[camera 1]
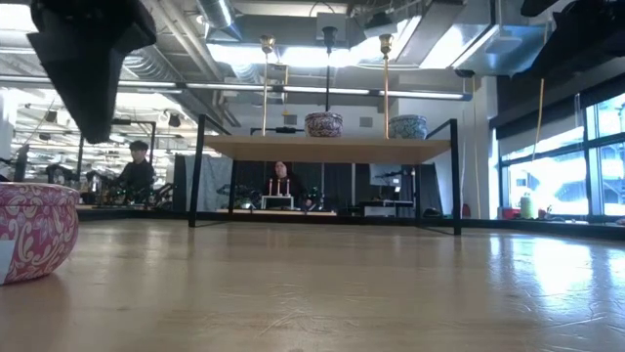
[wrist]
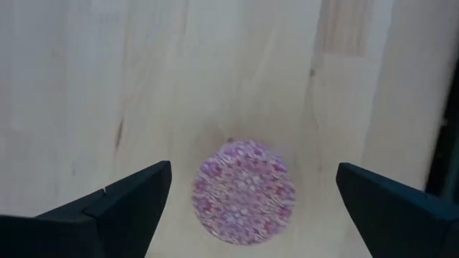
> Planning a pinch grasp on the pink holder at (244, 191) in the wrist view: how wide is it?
About 6.1 cm across.
